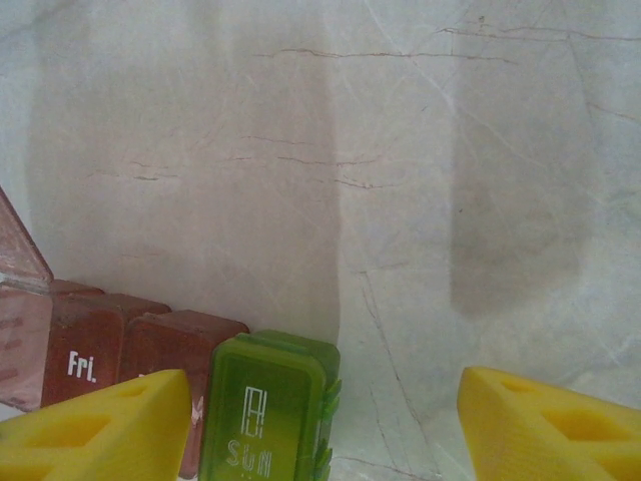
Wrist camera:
Does the lid at <23, 263> appear on the right-hand side relative to the gripper?
(A) Yes
(B) No
B
The lid at <23, 263> — how far ahead of the fingertips along the approach axis?
(A) 1.3 inches
(B) 4.5 inches
(C) 2.4 inches
(D) 0.7 inches
A
up or down in the cam view to aim at the lid at <23, 263>
(A) down
(B) up
B
